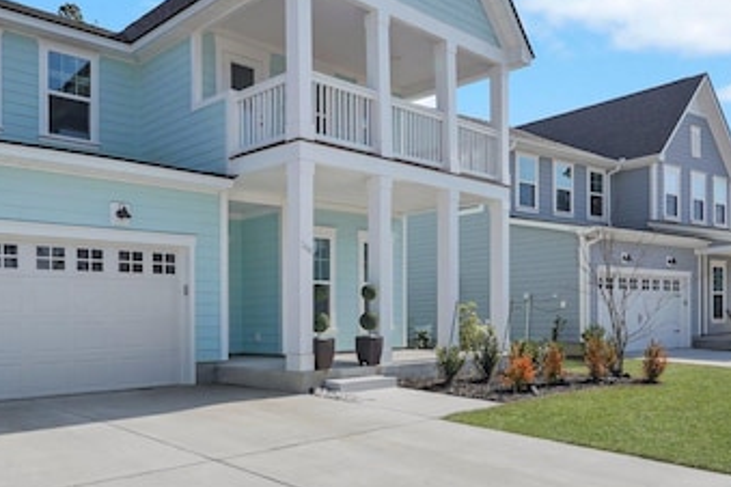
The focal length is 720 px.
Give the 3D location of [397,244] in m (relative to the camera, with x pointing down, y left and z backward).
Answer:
(0.01, -0.73, -17.88)

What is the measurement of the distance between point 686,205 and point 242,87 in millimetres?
19292

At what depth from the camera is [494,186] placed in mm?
15001

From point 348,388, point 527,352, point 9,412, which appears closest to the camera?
point 9,412

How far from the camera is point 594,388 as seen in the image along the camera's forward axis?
12.1 meters

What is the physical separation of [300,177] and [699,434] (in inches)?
235

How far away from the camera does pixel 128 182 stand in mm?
10700

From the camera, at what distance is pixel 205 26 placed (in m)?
12.3

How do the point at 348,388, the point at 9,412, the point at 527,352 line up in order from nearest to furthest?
the point at 9,412
the point at 348,388
the point at 527,352

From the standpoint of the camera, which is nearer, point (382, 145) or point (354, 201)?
point (382, 145)

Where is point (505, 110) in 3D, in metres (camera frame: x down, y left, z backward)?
(-2.83, -2.91, -15.74)

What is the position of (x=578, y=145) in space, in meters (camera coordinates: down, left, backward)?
(-3.77, -7.95, -28.61)

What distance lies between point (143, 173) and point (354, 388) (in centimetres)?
459

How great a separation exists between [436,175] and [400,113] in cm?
133

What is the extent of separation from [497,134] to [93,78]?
27.1 ft

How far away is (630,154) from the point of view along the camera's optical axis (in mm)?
26252

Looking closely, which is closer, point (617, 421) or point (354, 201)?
point (617, 421)

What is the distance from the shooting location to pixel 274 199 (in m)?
13.5

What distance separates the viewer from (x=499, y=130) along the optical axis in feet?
50.8

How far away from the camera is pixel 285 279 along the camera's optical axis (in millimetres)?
11217

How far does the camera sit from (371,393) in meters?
11.0

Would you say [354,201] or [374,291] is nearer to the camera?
[374,291]

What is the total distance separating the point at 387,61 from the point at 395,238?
20.0 feet
